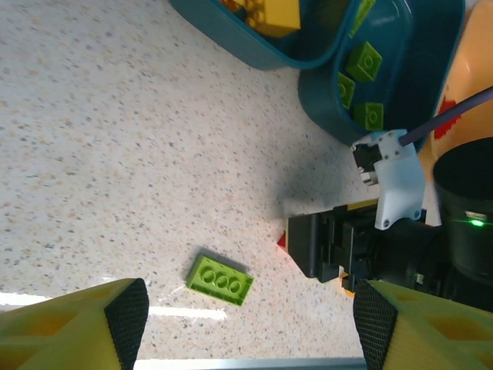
> How far is the green brick @ (211, 277) away from the orange-yellow container @ (471, 69) (millimeters)? Format: JSON
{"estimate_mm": 527}
> checking depth order, the green brick @ (211, 277) or the orange-yellow container nearer the camera? Format: JSON
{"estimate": "green brick"}
> Before I do anything, I need to know how wide the green brick @ (211, 277) is. Report lengths in millimeters. Format: JSON
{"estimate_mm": 30}
> Looking at this photo, what's the depth of the yellow lego @ (274, 18) (millimeters)? Format: JSON
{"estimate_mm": 265}
